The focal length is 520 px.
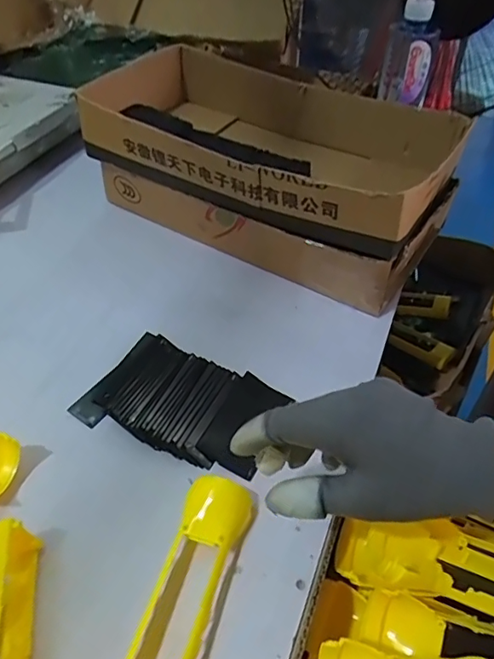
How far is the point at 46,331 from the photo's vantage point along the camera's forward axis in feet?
1.968

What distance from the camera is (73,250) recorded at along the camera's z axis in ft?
2.227

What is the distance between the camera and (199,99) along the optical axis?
766mm

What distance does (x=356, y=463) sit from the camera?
0.956 ft

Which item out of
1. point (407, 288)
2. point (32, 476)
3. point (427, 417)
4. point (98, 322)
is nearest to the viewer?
point (427, 417)

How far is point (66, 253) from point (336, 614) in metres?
0.526

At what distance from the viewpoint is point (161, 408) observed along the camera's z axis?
0.451 metres

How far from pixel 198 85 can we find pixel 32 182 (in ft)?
0.897

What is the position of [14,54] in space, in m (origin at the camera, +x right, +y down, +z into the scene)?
(-0.407, -0.483, 0.909)

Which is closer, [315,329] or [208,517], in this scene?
[208,517]

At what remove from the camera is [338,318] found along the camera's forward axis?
0.568 metres

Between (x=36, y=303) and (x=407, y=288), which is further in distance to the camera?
(x=407, y=288)

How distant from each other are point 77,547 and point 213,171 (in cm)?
37.5

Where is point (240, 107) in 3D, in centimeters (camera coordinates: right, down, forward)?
(-0.9, -31.6, 73.8)

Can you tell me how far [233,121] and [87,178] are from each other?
228 millimetres

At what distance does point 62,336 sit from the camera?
0.588m

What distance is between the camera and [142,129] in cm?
56.0

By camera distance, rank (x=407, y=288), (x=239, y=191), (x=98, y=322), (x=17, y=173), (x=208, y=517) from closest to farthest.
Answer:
(x=208, y=517) → (x=239, y=191) → (x=98, y=322) → (x=17, y=173) → (x=407, y=288)

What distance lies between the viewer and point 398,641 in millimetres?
325

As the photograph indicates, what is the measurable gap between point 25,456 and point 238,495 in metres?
0.180

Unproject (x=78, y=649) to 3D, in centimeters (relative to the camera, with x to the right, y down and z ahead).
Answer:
(-10.9, 20.7, 33.5)

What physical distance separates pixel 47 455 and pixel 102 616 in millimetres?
139

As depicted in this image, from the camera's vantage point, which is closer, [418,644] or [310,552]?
[418,644]
